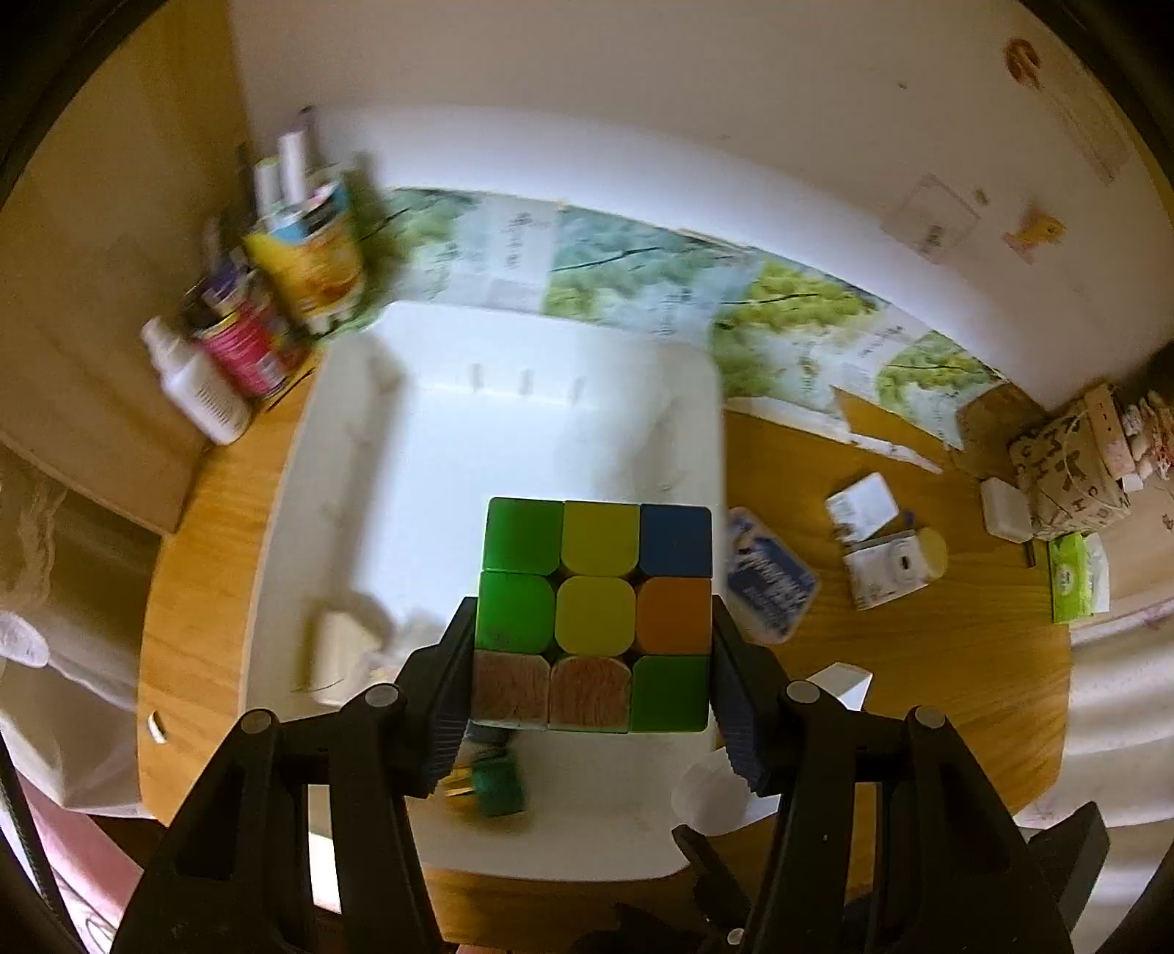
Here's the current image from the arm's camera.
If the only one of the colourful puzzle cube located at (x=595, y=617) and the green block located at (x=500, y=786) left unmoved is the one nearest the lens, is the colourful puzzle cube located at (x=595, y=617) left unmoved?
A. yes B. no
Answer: A
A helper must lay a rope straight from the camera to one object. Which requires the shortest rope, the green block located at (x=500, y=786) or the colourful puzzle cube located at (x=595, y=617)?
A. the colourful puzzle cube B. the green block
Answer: A
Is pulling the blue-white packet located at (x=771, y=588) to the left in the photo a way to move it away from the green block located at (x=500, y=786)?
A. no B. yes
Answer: A
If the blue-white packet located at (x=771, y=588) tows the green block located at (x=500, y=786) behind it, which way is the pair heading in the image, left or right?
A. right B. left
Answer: A
